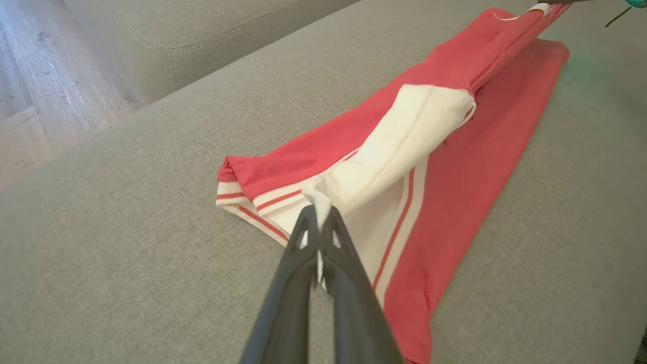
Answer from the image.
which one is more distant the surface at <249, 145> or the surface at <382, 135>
The surface at <249, 145>
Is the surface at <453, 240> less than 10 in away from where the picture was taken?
Yes
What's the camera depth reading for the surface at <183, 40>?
~16.2 in
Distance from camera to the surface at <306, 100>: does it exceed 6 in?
Yes
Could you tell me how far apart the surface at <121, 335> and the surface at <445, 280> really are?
~8.7 in
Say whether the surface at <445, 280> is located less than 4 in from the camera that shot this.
No
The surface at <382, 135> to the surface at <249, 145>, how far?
~5.7 in
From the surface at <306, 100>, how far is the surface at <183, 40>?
~10.7 in
